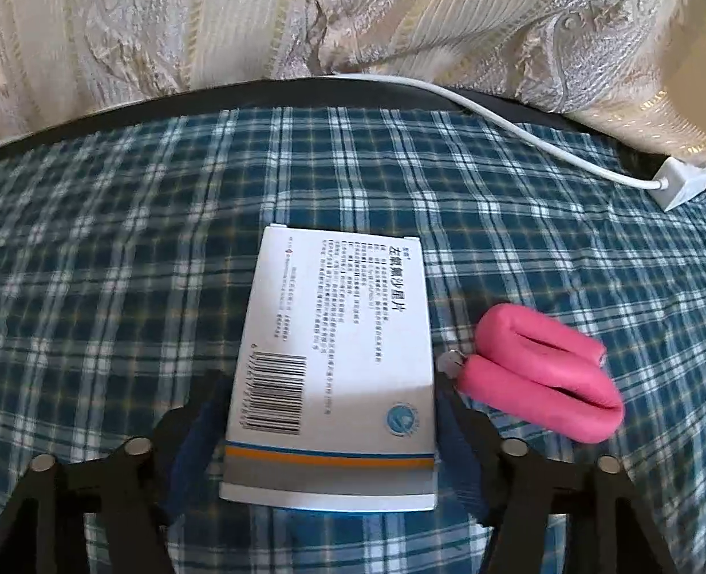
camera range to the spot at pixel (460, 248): 16.6 centimeters.
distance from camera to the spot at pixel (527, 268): 16.5 centimeters.
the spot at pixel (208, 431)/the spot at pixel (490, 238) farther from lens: The spot at pixel (490, 238).
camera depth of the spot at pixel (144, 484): 5.8 centimeters.
